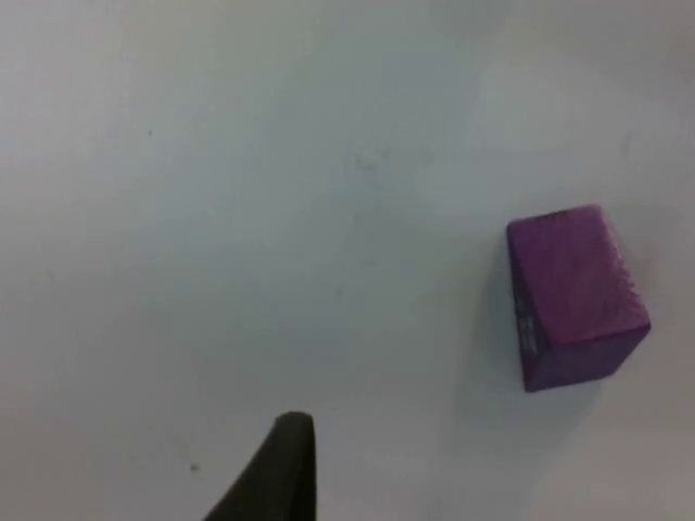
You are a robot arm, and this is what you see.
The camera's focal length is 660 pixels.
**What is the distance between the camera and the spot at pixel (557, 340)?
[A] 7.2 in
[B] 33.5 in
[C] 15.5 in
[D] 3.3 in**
A

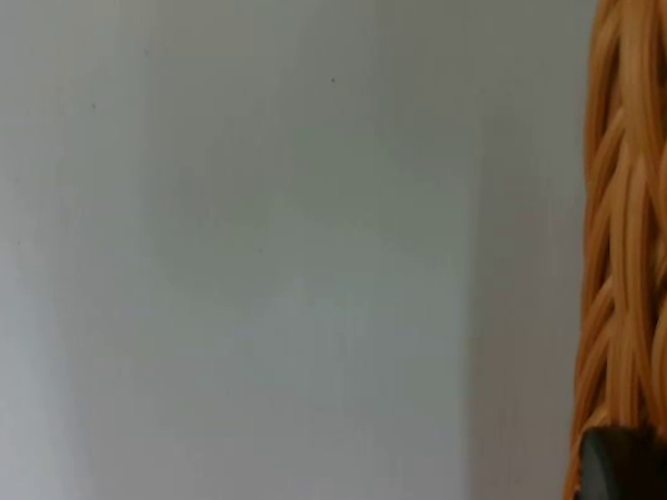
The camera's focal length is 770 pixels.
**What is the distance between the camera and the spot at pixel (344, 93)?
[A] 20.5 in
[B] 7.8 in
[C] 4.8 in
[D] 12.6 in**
B

